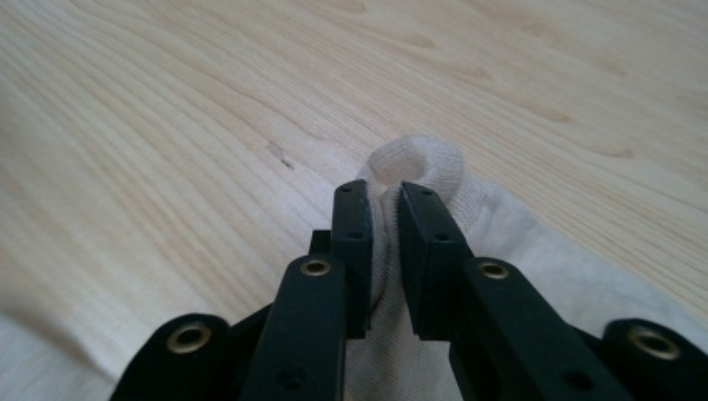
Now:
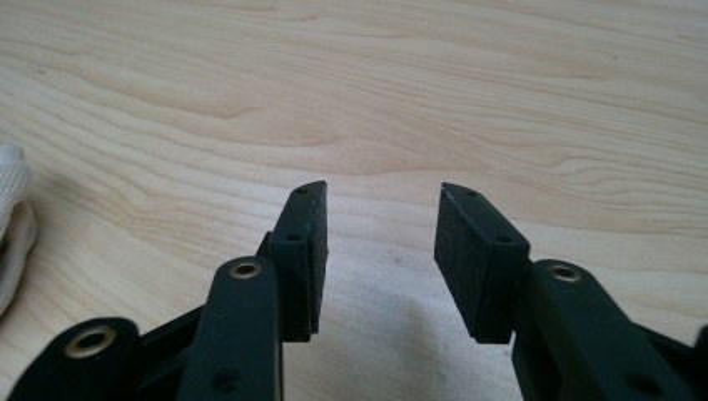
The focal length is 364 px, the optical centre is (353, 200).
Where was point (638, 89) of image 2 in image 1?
out of view
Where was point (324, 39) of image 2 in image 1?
[654, 205]
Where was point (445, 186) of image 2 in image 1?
on the gripper
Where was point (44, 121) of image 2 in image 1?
hidden
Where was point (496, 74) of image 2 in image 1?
out of view
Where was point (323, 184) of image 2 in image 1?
on the gripper
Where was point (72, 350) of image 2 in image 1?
on the gripper
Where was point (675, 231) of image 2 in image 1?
out of view
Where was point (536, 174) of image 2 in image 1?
out of view
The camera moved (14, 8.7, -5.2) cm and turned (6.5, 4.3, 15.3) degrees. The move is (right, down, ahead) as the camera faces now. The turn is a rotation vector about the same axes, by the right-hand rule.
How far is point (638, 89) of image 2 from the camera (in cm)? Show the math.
Match in image 1: out of view, so can't triangulate
Depth by eye ≈ 19.7 cm
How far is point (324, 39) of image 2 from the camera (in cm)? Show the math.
Match in image 1: (654, 205)
Lens distortion: small
With the camera's turn undone = (654, 205) rotated by (-6.5, -4.3, -15.3) degrees = (606, 173)
Shift in x = 606 - 324 = 282 px
Pixels from centre = 606 - 353 = 253 px
Depth = (focal length * move right - pixels from centre * move ahead) / shift = (364 * 14 - 253 * (-5.2)) / 282 = (5096 - (-1315.6)) / 282 = 6411.6 / 282 = 22.7 cm
